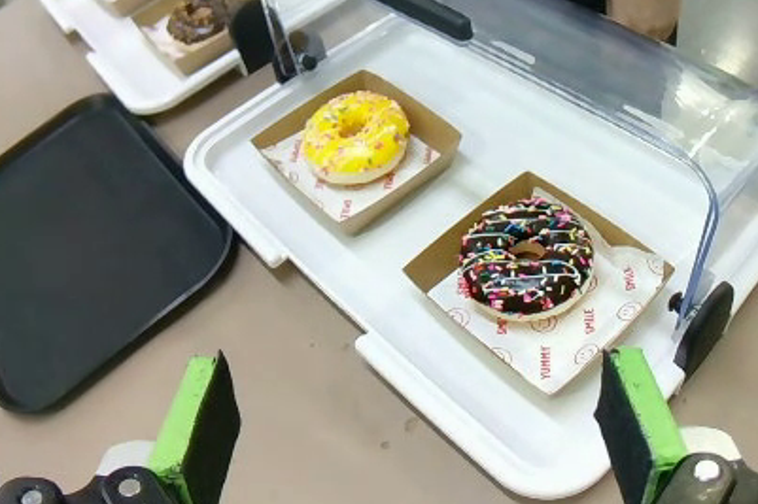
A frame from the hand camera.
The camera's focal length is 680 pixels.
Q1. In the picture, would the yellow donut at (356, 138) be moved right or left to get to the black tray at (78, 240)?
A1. Left

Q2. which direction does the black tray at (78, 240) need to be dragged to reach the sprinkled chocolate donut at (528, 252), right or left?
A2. Right

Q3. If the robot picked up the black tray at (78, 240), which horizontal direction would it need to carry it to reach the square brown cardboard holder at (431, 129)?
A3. Right

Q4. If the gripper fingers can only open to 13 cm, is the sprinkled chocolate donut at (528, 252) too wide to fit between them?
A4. Nope

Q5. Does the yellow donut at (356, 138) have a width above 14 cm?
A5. Nope

